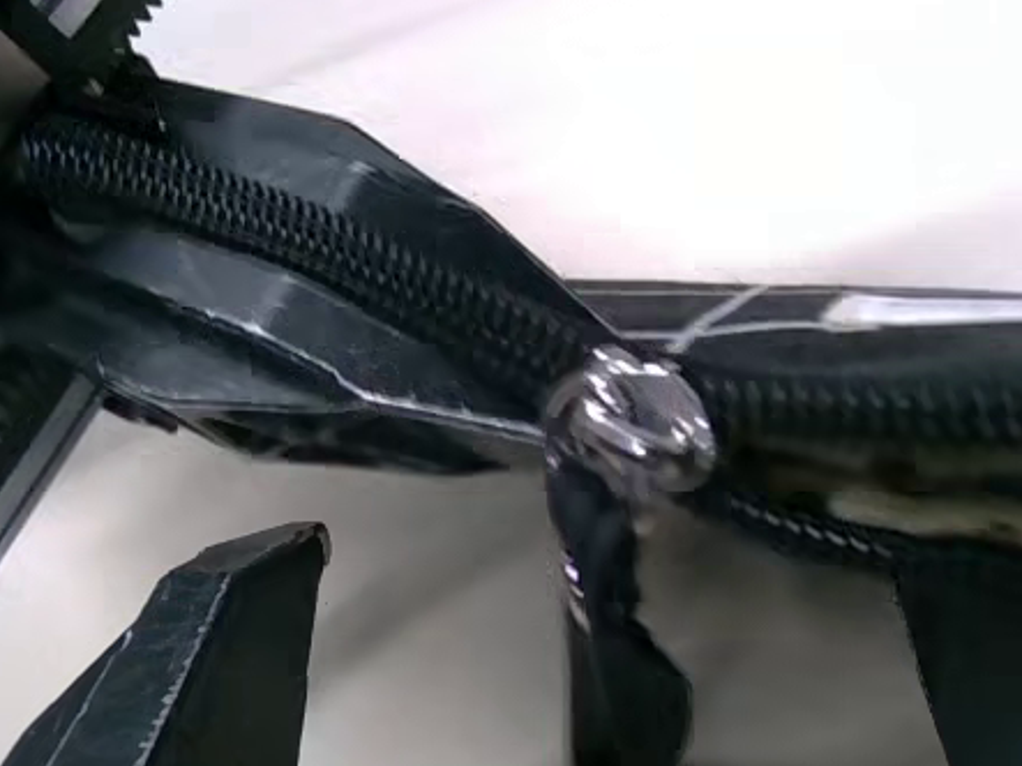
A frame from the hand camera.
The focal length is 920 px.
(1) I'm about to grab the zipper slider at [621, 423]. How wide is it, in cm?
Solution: 1.3 centimetres
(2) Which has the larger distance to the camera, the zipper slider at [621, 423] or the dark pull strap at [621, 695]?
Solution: the dark pull strap
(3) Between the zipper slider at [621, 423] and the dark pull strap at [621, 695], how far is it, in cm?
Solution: 3.4 centimetres
